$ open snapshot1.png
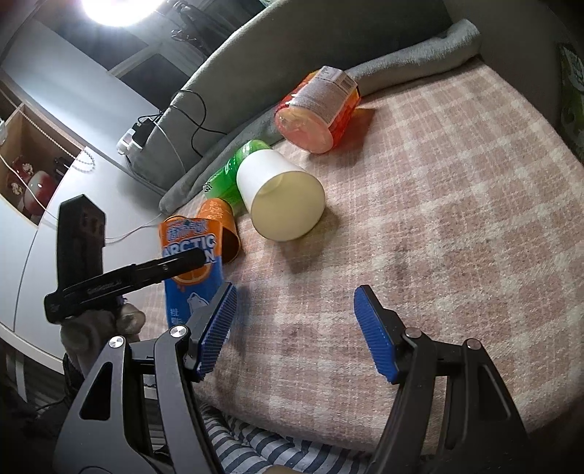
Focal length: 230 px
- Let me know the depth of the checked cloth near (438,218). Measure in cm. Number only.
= 14.3
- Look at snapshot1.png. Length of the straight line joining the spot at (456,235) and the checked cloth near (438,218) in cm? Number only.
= 2.0
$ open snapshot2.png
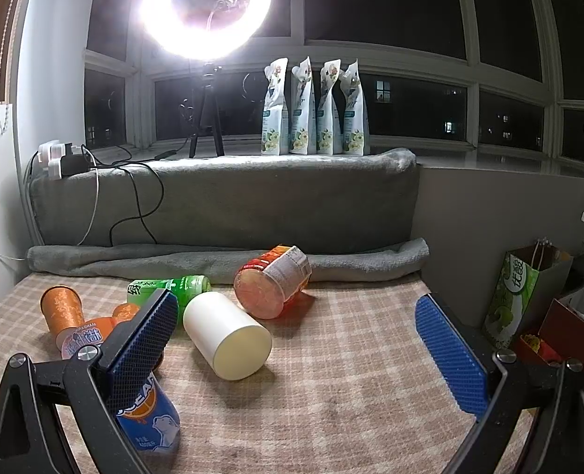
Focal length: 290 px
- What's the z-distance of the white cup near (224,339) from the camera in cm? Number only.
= 26.1
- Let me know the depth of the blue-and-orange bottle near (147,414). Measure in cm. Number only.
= 16.9
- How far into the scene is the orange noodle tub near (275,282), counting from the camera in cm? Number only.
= 35.9
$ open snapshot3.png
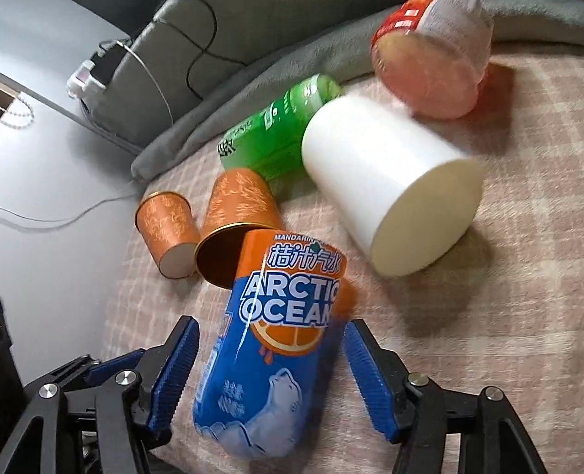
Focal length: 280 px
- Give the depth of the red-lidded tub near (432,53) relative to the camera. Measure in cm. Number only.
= 12.7
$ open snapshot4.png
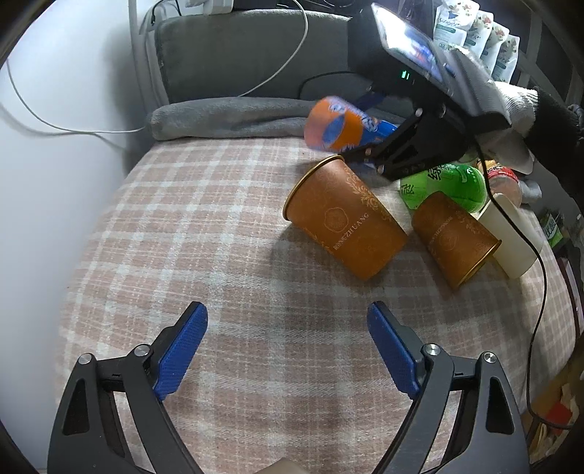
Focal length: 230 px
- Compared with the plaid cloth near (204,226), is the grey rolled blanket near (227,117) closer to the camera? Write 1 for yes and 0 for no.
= 0
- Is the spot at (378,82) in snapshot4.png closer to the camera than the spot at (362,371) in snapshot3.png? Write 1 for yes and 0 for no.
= 0
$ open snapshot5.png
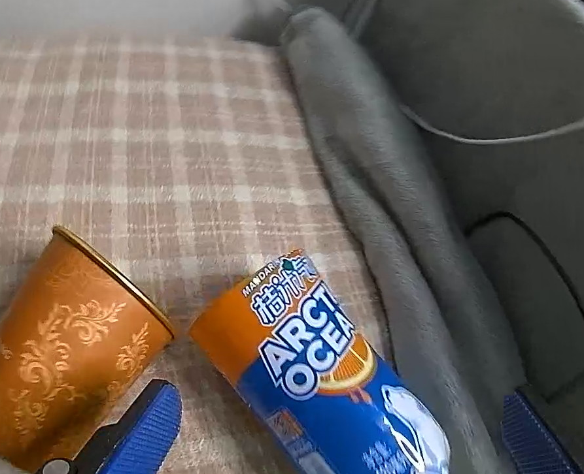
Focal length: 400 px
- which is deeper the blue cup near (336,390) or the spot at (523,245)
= spot at (523,245)
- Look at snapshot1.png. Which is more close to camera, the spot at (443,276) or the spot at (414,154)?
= spot at (443,276)
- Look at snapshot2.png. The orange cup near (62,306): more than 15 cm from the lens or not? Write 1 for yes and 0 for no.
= 1
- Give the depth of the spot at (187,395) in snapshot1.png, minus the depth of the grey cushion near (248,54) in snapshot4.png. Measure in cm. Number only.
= -18.8
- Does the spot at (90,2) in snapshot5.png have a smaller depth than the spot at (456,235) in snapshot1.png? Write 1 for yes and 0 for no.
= 0
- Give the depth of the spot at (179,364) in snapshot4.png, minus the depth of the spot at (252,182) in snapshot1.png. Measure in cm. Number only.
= -12.7
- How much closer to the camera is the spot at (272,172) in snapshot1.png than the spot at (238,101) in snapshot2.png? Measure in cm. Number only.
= 92.9
